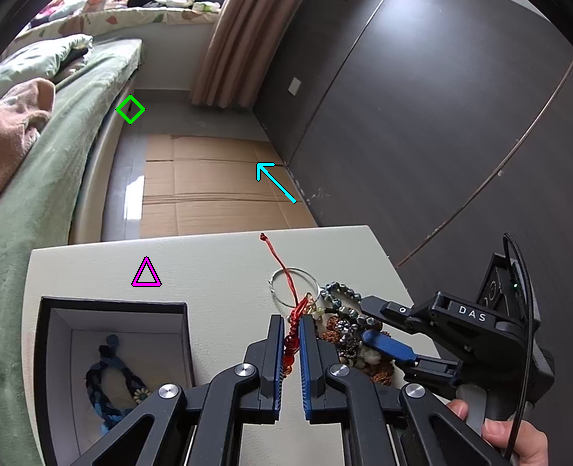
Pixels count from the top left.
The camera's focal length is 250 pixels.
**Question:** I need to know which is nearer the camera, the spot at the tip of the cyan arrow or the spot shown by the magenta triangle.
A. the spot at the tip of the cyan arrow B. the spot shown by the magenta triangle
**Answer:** B. the spot shown by the magenta triangle

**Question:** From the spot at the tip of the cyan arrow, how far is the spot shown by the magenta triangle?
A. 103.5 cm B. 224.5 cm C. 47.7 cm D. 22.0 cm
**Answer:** A. 103.5 cm

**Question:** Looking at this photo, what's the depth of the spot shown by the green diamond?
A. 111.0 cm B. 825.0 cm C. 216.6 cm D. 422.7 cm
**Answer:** A. 111.0 cm

